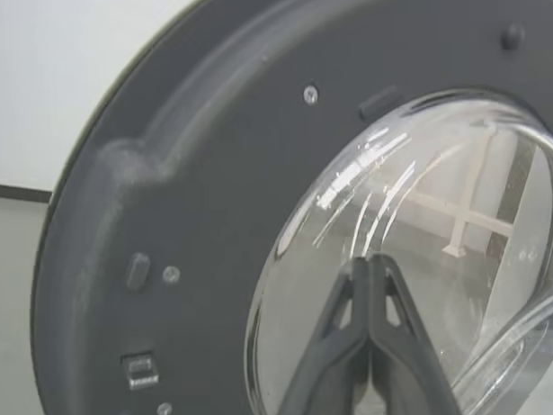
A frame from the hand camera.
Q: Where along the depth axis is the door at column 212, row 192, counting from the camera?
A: 19 centimeters
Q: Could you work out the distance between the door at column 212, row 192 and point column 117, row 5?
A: 133 centimeters
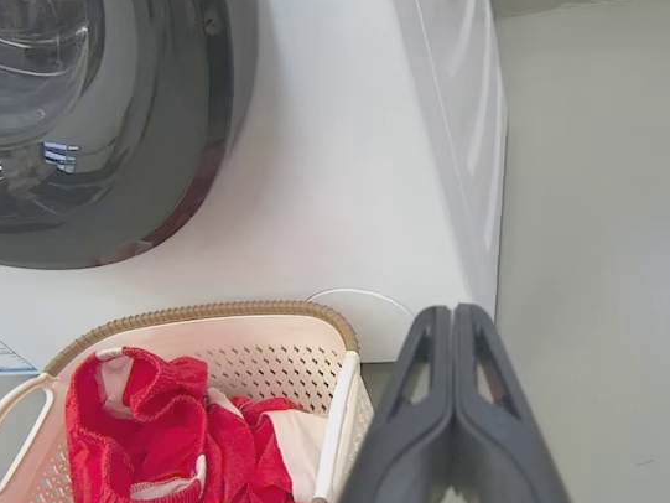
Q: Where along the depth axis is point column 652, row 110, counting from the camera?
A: 70 centimeters
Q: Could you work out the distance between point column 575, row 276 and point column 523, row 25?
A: 59 centimeters
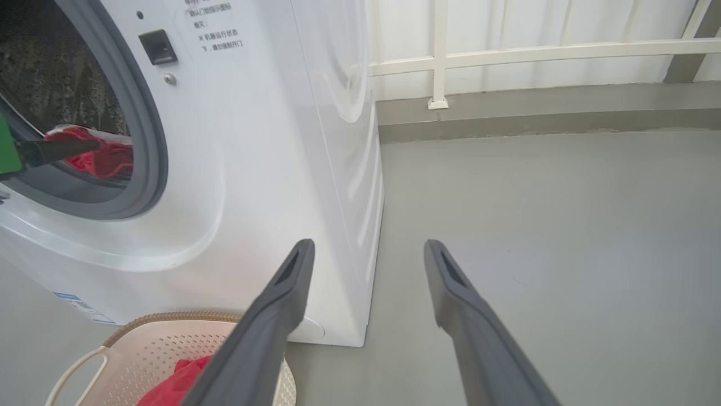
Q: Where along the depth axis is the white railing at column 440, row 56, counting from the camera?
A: 83 centimeters
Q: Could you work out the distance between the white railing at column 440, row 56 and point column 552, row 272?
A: 68 centimeters
